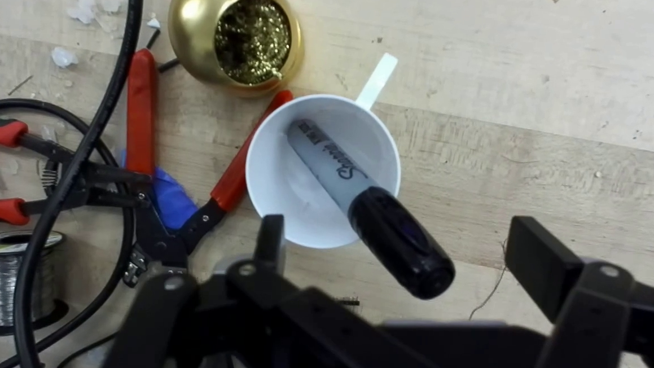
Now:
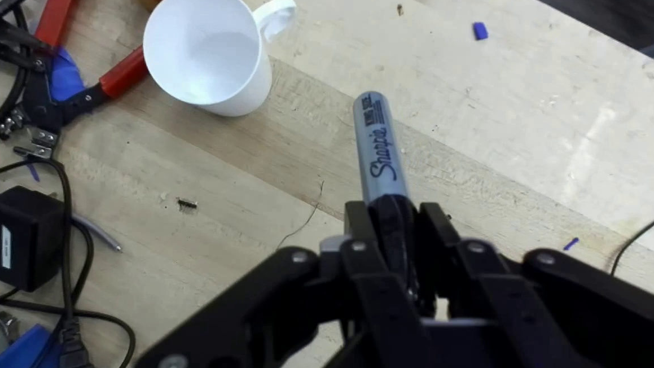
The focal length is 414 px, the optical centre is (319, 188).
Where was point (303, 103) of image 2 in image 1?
[454, 151]
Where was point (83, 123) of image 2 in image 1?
[206, 244]
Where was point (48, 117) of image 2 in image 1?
[170, 250]
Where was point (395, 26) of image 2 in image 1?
[552, 18]
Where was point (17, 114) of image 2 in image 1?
[138, 257]
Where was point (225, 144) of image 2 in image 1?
hidden
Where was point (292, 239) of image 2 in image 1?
[482, 312]
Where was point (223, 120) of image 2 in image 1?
hidden
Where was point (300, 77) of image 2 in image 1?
[442, 120]
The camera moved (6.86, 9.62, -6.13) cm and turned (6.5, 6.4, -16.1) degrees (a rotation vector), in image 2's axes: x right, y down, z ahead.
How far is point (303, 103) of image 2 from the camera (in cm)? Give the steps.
Same point in image 1: (454, 151)
Lens distortion: small
Corrected for the turn = (454, 151) rotated by (-6.5, -6.4, 16.1) degrees = (403, 229)
Disparity in y = 229 − 103 = 126 px
Pixels from centre = 229 − 188 = 41 px
Depth = (focal length × move down − pixels from centre × move ahead) ÷ disparity = (414 × 9.62 − 41 × (-6.13)) ÷ 126 = (3982.68 − (-251.33)) ÷ 126 = 4234.01 ÷ 126 = 33.6 cm
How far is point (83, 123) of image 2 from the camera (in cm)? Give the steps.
Same point in image 1: (206, 244)
Lens distortion: small
Corrected for the turn = (206, 244) rotated by (-6.5, -6.4, 16.1) degrees = (134, 253)
Disparity in y = 253 − 123 = 130 px
Pixels from centre = 253 − 188 = 65 px
Depth = (focal length × move down − pixels from centre × move ahead) ÷ disparity = (414 × 9.62 − 65 × (-6.13)) ÷ 130 = (3982.68 − (-398.45)) ÷ 130 = 4381.13 ÷ 130 = 33.7 cm
